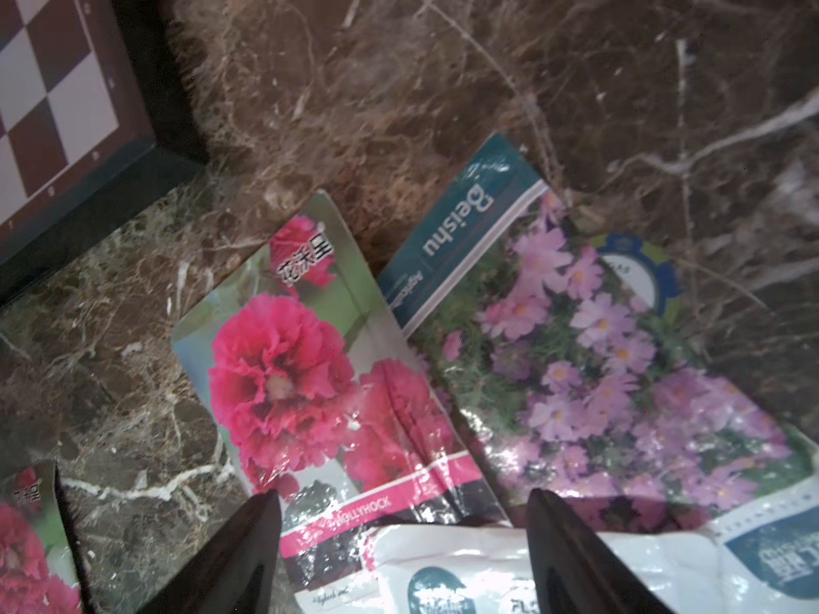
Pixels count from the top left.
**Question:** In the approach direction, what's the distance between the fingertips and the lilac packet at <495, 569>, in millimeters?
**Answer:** 12 mm

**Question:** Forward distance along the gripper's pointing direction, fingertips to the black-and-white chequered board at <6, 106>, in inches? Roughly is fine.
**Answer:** 5 in

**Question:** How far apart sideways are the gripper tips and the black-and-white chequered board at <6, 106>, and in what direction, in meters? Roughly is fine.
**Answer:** left: 0.18 m

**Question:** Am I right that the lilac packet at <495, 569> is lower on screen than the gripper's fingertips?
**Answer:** yes

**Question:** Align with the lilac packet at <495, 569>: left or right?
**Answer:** right

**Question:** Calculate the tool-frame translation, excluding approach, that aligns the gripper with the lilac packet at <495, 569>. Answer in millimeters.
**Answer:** right: 36 mm and down: 47 mm

